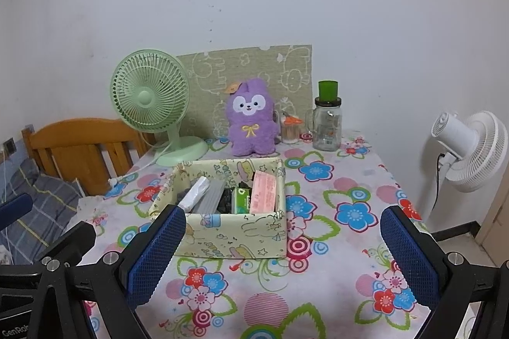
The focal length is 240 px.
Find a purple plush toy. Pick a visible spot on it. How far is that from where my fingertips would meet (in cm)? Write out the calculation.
Where the fingertips would meet: pixel (284, 205), depth ≈ 12.9 cm
Purple plush toy: pixel (251, 118), depth ≈ 63.7 cm
Ahead = object depth - fingertip depth = 63.7 - 12.9 = 50.8 cm
Right of the fingertips ≈ -8.6 cm
Down from the fingertips ≈ -9.6 cm
Total distance = √(ahead² + right² + down²) = √(50.8² + (-8.6)² + (-9.6)²) = 52.4 cm
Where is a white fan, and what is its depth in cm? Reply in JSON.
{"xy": [469, 150], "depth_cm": 59.0}
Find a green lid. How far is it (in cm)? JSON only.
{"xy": [328, 90], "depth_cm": 59.4}
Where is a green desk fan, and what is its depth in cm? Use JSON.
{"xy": [153, 107], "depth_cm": 50.6}
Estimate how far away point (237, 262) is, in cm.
32.8
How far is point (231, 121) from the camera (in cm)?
65.8
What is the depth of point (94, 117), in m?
0.726
